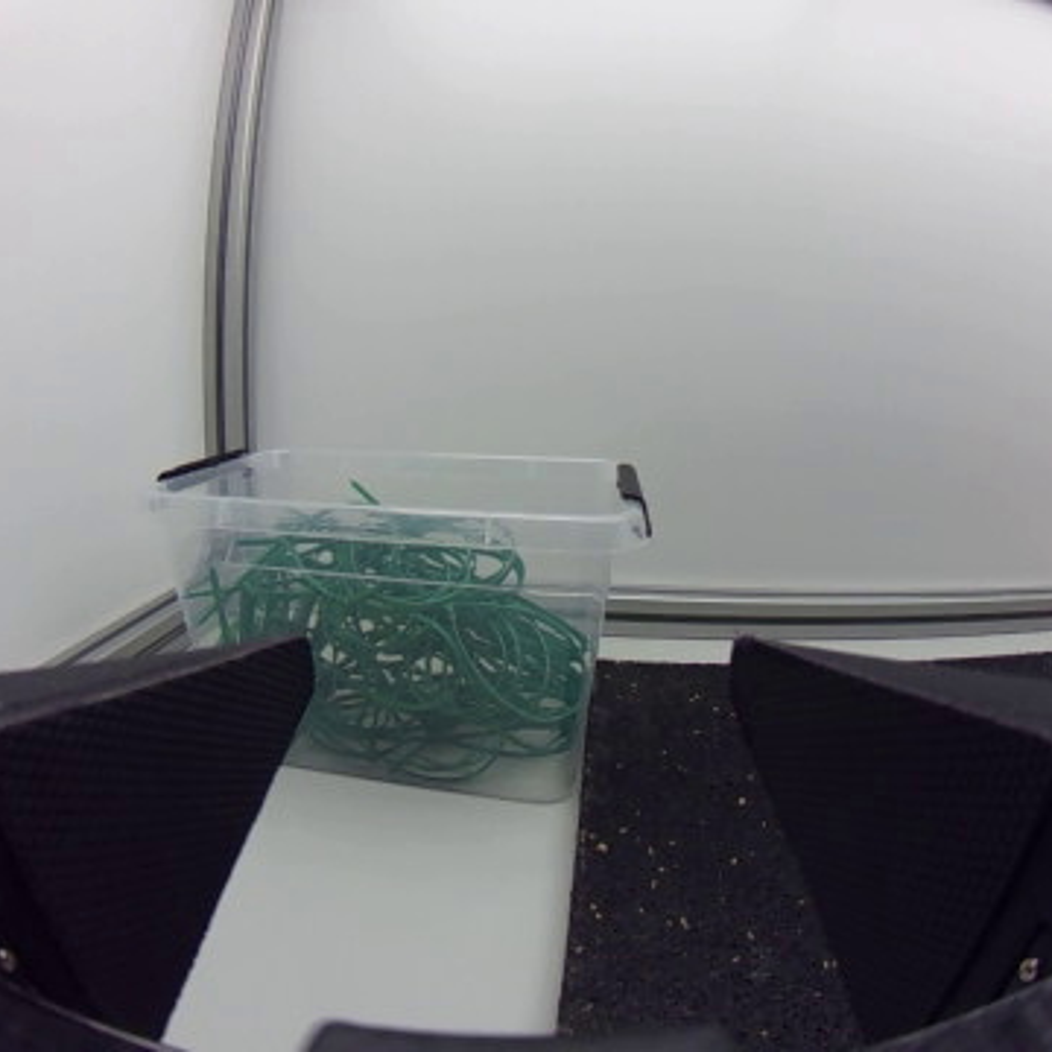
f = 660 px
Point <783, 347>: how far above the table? 267 mm.
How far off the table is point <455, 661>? 93 mm.
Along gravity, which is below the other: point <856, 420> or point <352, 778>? Point <352, 778>.
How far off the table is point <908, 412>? 211 mm.
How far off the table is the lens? 244 mm.
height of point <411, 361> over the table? 245 mm.
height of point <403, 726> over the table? 46 mm.
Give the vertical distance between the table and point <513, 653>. 100 mm.
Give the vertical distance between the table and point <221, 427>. 184 mm.
